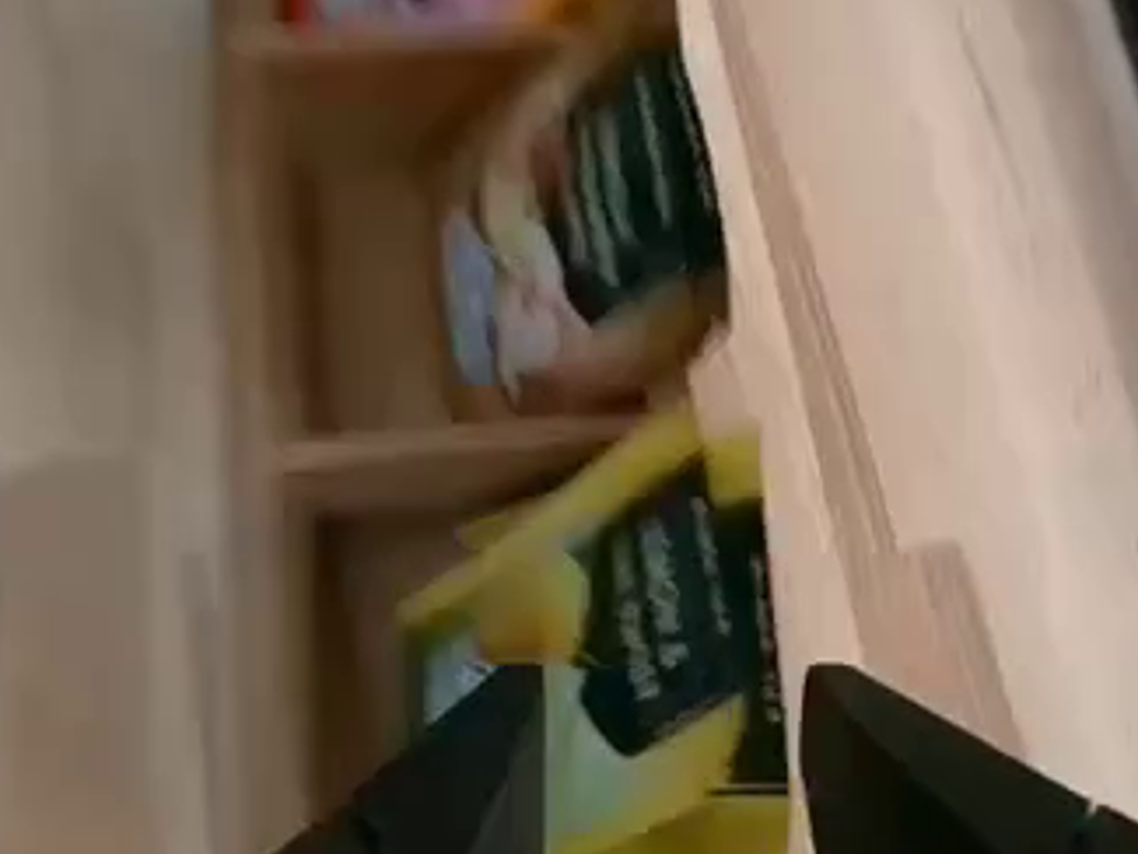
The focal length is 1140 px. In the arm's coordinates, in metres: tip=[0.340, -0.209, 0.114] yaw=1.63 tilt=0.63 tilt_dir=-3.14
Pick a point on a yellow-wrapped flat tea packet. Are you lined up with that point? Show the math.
Yellow-wrapped flat tea packet: pixel (649, 638)
Going straight down, the gripper lands at: (643, 746)
Error right in the picture ≈ 0.002 m
Error up in the picture ≈ 0.017 m
Picture right, in the arm's axes = (cos(yaw), sin(yaw)) = (cos(1.63), sin(1.63)) = (-0.059, 0.998)
Picture up, in the arm's axes = (-sin(yaw), cos(yaw)) = (-0.998, -0.059)
Move = error right × picture right + error up × picture up = 0.002 × (-0.059, 0.998) + 0.017 × (-0.998, -0.059) = (-0.017, 0.001) m
Target = tip + move = (0.340, -0.209) + (-0.017, 0.001) = (0.323, -0.208) m
Distance to move = √((-0.017)² + 0.001²) = 0.017 m
Lined up (within 0.02 m)? 0.017 < 0.02, so yes
